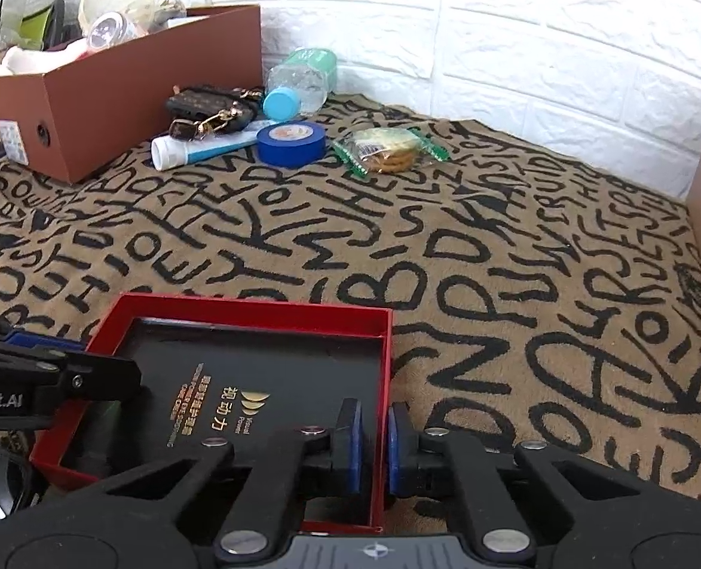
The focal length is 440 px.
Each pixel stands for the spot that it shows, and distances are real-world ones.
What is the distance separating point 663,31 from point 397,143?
28.2cm

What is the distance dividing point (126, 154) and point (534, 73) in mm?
400

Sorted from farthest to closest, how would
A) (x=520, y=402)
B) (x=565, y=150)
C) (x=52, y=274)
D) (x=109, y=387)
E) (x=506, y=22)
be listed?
(x=565, y=150) → (x=506, y=22) → (x=52, y=274) → (x=520, y=402) → (x=109, y=387)

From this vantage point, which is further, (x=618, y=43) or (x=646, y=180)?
(x=646, y=180)

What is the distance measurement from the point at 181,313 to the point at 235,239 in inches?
2.85

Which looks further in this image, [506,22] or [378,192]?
[506,22]

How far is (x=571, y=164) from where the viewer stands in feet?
1.20

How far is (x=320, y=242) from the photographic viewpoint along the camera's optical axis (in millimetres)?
261

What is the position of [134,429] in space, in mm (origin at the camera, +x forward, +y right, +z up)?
(149, -83, -54)

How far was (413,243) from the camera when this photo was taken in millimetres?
258

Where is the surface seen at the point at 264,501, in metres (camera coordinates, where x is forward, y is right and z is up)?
(0.066, -0.014, -0.035)

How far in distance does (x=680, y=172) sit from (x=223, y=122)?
430mm

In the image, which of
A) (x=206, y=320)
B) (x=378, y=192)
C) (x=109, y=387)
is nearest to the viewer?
(x=109, y=387)

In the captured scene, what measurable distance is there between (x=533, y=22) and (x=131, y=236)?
0.40m

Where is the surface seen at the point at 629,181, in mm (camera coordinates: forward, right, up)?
(353, 259, 100)

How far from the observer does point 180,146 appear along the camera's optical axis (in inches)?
13.08

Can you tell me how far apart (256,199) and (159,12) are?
30.0 centimetres

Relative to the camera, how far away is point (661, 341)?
0.19 meters

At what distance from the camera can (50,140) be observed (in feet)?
1.03

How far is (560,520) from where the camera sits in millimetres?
59

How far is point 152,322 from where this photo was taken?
0.21 metres

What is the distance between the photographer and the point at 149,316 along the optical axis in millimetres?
210

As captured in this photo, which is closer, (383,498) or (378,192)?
(383,498)
